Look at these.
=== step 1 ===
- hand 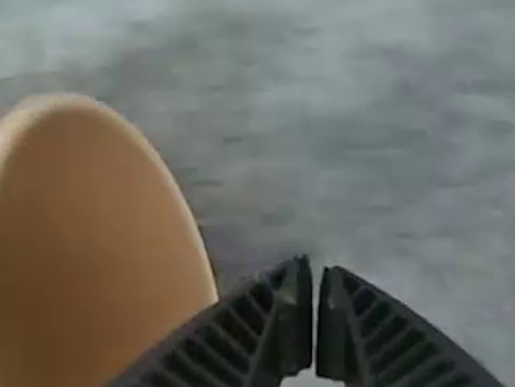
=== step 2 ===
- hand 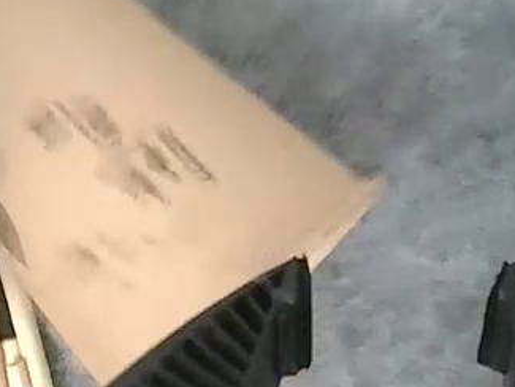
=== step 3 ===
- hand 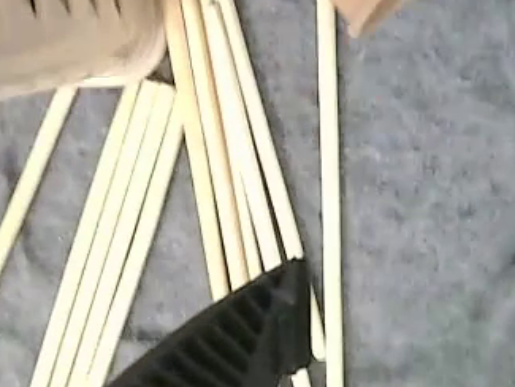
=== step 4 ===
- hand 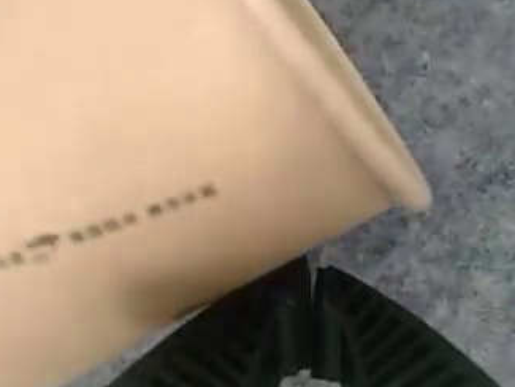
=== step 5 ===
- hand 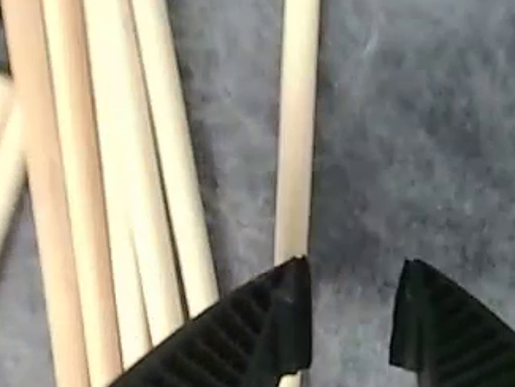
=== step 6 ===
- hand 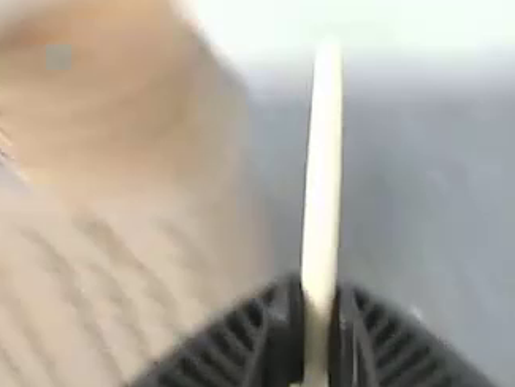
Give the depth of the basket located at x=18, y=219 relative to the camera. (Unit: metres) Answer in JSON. {"estimate_m": 0.257}
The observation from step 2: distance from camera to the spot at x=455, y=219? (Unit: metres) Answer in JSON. {"estimate_m": 0.186}
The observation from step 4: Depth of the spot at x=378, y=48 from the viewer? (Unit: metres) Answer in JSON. {"estimate_m": 0.142}
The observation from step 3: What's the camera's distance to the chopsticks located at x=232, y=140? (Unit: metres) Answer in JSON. {"estimate_m": 0.232}
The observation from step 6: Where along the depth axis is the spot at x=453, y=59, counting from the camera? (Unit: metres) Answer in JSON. {"estimate_m": 0.505}
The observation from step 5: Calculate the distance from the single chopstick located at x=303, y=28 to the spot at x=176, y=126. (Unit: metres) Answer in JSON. {"estimate_m": 0.028}
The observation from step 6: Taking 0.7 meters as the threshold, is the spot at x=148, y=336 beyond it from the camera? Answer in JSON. {"estimate": false}
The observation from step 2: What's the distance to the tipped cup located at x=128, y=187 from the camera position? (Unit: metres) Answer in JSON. {"estimate_m": 0.150}
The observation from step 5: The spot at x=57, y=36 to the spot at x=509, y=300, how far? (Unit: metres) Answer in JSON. {"estimate_m": 0.090}
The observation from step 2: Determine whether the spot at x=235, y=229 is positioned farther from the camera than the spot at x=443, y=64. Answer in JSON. {"estimate": false}
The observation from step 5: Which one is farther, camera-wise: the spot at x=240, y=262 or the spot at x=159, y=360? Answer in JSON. {"estimate": "spot at x=240, y=262"}
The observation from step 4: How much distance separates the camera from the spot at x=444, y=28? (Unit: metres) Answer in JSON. {"estimate_m": 0.140}
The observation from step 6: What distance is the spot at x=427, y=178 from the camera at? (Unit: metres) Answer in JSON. {"estimate_m": 0.445}
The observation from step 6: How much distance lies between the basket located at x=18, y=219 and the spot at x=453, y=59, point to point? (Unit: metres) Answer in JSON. {"estimate_m": 0.350}
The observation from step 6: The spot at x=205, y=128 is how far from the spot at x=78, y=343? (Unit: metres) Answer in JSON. {"estimate_m": 0.115}
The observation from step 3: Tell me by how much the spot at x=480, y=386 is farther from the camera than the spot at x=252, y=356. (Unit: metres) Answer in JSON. {"estimate_m": 0.133}
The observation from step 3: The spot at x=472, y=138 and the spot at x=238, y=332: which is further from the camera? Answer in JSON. {"estimate": "spot at x=472, y=138"}
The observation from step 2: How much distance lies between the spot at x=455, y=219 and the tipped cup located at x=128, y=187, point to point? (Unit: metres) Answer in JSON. {"estimate_m": 0.086}
